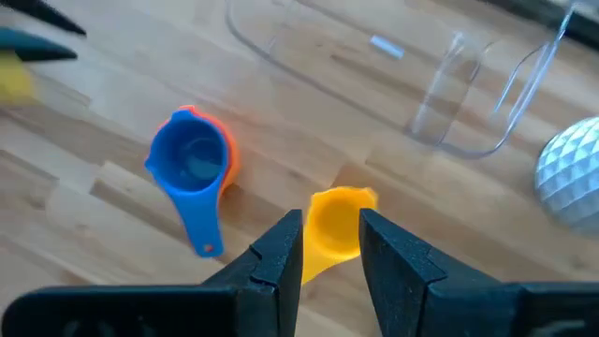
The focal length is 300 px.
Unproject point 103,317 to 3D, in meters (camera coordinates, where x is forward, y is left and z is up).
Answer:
(0.035, 0.024, -0.017)

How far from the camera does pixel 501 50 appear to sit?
1.144ft

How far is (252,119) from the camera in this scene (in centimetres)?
35.3

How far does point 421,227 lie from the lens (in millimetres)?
343

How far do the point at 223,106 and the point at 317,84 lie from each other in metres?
0.11

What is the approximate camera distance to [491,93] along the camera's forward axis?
34.7cm

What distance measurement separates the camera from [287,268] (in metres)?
0.07

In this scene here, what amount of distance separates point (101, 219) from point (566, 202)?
1.655 feet

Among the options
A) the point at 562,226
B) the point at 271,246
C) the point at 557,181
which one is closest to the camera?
the point at 271,246

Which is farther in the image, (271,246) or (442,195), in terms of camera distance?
(442,195)

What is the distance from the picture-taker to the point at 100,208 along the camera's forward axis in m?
0.35

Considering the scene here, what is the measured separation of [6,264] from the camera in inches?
13.83

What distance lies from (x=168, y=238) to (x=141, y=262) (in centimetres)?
4.2

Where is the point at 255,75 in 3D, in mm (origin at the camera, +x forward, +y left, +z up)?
(355, 59, 110)

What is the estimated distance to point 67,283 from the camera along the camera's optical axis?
1.145ft

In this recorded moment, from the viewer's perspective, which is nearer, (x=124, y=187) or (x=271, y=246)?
(x=271, y=246)

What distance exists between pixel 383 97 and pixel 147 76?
27.8 cm
